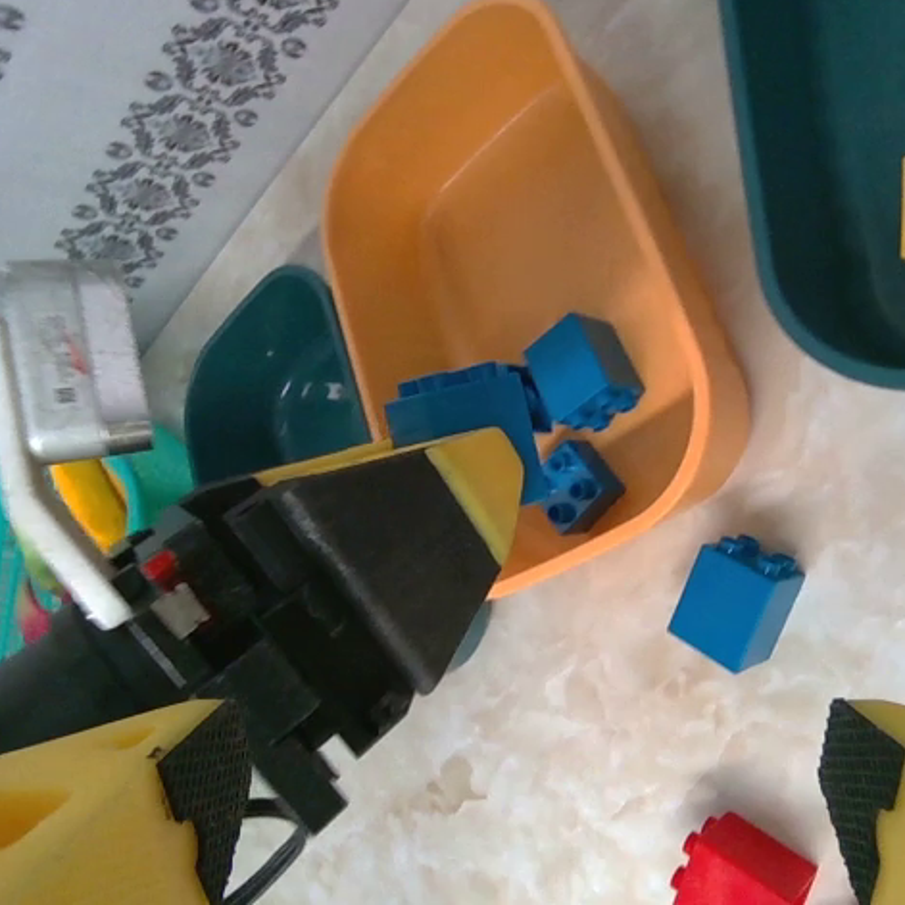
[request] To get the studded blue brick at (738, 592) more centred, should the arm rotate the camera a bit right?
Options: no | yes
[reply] yes
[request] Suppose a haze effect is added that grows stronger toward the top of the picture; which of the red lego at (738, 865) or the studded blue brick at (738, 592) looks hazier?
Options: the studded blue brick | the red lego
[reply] the studded blue brick
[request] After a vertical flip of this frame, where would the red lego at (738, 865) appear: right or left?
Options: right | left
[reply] right
